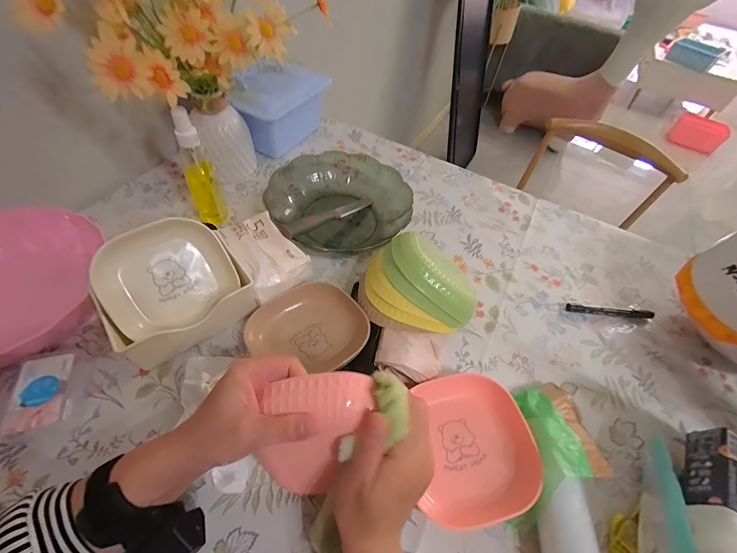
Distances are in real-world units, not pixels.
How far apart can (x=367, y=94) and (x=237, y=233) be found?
105.1 centimetres

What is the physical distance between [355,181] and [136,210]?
38.5 centimetres

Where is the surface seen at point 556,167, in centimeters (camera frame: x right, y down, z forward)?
(138.1, -80.2, 243.0)

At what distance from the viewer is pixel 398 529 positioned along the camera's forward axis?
0.26 meters

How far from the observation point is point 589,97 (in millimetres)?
1980

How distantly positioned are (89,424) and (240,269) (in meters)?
0.23

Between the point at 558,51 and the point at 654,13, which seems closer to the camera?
the point at 654,13

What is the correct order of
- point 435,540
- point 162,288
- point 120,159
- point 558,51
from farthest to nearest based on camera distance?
1. point 558,51
2. point 120,159
3. point 162,288
4. point 435,540

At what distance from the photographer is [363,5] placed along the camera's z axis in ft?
3.29

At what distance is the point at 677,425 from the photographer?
1.394 ft

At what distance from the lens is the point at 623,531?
0.34 m

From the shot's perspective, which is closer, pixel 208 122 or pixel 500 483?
pixel 500 483

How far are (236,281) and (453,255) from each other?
34.8 centimetres

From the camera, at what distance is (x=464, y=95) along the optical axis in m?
1.69

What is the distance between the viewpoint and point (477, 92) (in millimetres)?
1751

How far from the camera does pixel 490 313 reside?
0.50m

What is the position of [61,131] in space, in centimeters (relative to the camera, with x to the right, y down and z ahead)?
(-50.1, -23.7, 54.2)

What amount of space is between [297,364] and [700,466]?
43.6 cm

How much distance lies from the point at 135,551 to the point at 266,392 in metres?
0.16

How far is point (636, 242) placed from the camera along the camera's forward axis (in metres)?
0.63

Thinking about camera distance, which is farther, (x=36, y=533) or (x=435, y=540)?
(x=435, y=540)

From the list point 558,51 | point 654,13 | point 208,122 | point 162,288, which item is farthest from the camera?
point 558,51

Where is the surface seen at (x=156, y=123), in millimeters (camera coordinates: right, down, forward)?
(-385, -279, 604)
